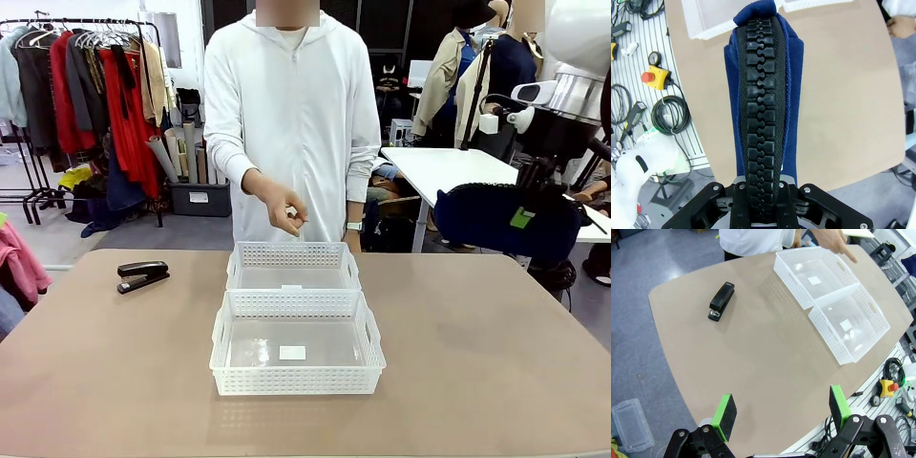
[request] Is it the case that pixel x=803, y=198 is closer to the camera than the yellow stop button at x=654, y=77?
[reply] Yes
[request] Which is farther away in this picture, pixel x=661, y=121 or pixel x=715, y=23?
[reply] Pixel x=661, y=121 is further.
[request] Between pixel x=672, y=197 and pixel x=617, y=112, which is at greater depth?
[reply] Pixel x=672, y=197 is the more distant one.
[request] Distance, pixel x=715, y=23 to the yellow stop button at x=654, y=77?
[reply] Roughly 30.1cm.
